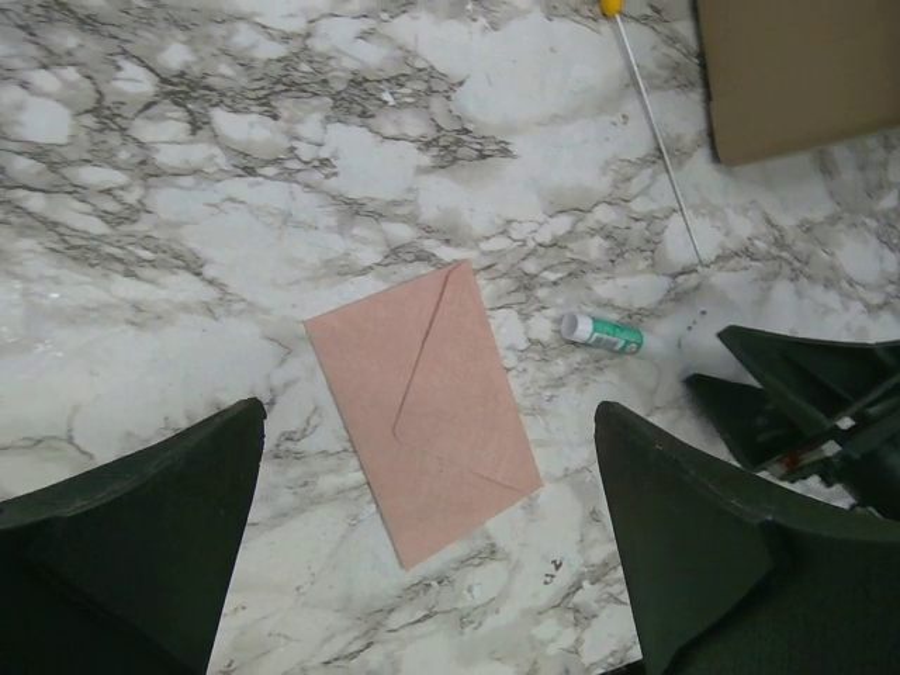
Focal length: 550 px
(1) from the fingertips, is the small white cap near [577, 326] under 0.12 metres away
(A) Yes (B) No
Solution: (B)
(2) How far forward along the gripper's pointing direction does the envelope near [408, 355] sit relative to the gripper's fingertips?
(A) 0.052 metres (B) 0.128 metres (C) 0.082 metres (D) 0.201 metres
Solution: (B)
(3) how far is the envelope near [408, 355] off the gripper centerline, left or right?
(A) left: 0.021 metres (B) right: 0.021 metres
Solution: (A)
